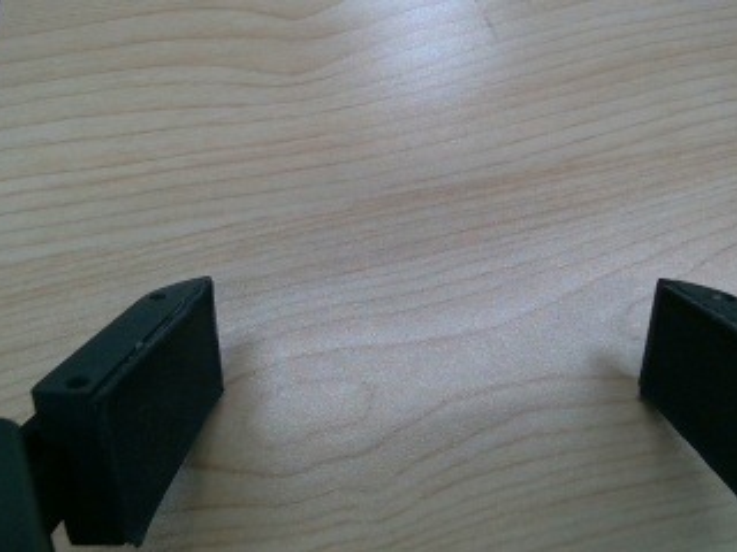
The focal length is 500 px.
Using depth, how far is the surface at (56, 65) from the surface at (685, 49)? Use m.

0.185 m

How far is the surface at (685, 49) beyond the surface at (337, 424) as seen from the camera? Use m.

0.046 m

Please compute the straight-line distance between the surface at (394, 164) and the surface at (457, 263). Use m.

0.032 m

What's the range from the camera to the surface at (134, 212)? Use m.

0.123 m

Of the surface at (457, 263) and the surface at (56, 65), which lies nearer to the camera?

the surface at (457, 263)

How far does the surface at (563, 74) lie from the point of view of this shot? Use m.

0.140 m

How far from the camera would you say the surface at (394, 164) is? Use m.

0.127 m

